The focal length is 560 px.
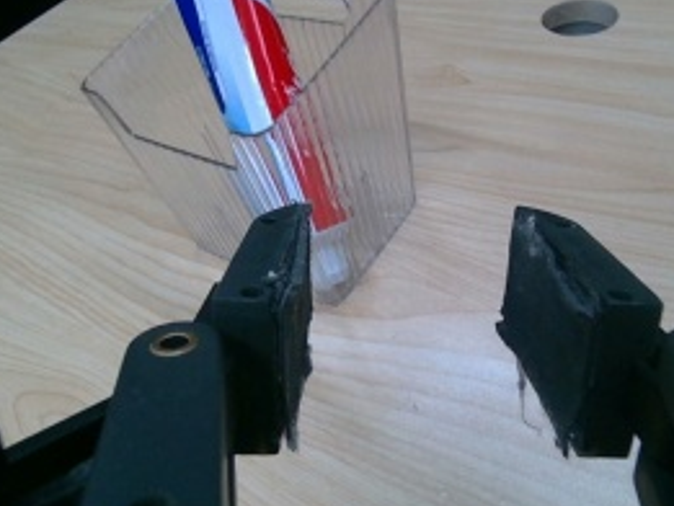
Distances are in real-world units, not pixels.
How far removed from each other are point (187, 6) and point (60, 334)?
0.570 ft

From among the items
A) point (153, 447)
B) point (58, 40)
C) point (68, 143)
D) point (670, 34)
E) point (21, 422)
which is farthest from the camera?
point (58, 40)

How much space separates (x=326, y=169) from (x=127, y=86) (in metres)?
0.106

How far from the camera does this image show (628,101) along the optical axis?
304 millimetres

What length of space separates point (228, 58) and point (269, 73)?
0.019 meters

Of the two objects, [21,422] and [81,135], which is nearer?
[21,422]

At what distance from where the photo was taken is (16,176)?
1.325 ft

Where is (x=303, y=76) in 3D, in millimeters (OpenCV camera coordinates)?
(-17, -89, 279)

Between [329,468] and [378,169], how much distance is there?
0.123m

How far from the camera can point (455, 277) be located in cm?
25.5

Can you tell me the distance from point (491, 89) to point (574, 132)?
0.212 ft

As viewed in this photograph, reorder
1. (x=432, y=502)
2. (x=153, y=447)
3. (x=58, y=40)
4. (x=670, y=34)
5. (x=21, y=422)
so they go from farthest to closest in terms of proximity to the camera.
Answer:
(x=58, y=40), (x=670, y=34), (x=21, y=422), (x=432, y=502), (x=153, y=447)

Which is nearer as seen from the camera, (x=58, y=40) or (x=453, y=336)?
(x=453, y=336)

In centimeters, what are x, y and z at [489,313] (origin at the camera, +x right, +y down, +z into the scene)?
(6.6, 2.6, 24.0)

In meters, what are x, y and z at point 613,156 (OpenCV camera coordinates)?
(0.142, -0.050, 0.280)

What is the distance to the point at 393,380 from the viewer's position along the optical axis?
0.231m

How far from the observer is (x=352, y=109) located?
21.1 cm

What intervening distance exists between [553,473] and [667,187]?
151 millimetres

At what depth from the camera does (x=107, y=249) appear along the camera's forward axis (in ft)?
1.076

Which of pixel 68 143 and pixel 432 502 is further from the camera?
pixel 68 143

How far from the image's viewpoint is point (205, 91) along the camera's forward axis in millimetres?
285

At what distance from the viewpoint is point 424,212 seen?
28.6 cm

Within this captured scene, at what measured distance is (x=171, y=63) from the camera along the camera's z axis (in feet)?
0.871
